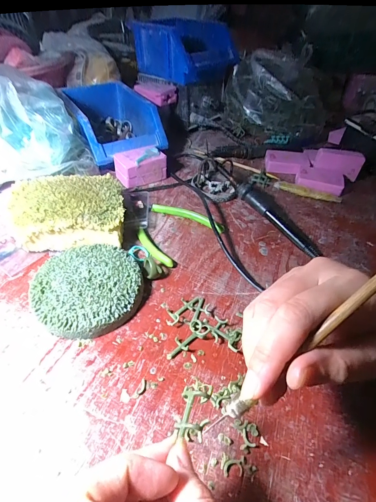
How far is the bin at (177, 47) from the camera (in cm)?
52.0
